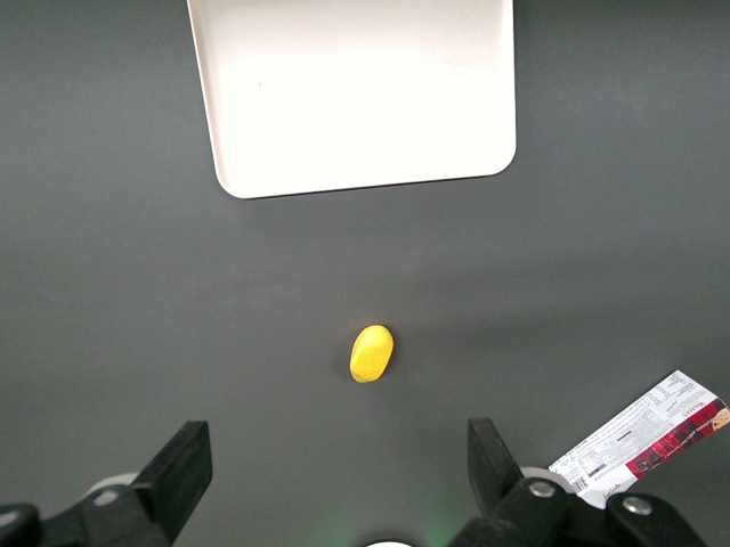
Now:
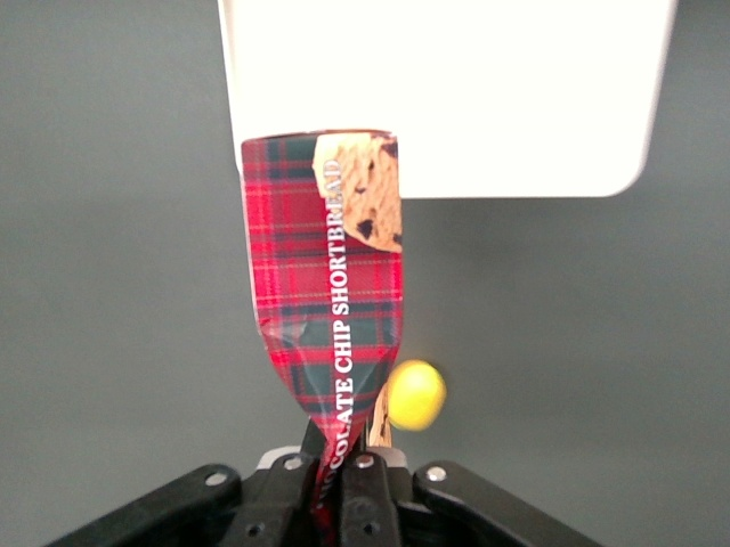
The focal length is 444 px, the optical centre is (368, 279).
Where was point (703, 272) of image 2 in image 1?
[604, 232]
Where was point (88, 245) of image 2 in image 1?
[109, 262]
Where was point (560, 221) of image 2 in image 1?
[484, 203]
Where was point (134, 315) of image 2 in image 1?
[148, 318]
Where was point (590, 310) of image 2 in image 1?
[521, 273]
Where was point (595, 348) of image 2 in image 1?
[532, 305]
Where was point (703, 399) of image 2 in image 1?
[628, 339]
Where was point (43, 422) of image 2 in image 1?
[72, 425]
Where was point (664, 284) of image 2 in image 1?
[576, 245]
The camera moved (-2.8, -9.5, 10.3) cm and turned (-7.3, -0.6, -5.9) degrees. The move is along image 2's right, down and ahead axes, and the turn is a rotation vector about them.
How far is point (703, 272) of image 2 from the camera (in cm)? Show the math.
In image 1: (604, 232)
Lens distortion: small
Corrected for the turn = (604, 232) rotated by (7.3, 0.6, 5.9) degrees = (621, 199)
Disparity in x = 621 − 703 = -82 px
Pixels from centre = 621 − 368 = 253 px
Depth = (focal length × move right − pixels from centre × move ahead) ÷ disparity = (444 × (-2.8) − 253 × 10.3) ÷ (-82) = (-1243.2 − 2605.9) ÷ (-82) = -3849.1 ÷ (-82) = 46.9 cm
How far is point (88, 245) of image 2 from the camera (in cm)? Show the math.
In image 1: (109, 262)
Lens distortion: small
Corrected for the turn = (109, 262) rotated by (7.3, 0.6, 5.9) degrees = (117, 178)
Disparity in y = 178 − 245 = -67 px
Pixels from centre = 178 − 279 = -101 px
Depth = (focal length × move down − pixels from centre × move ahead) ÷ disparity = (444 × (-9.5) − (-101) × 10.3) ÷ (-67) = (-4218 − (-1040.3)) ÷ (-67) = -3177.7 ÷ (-67) = 47.4 cm
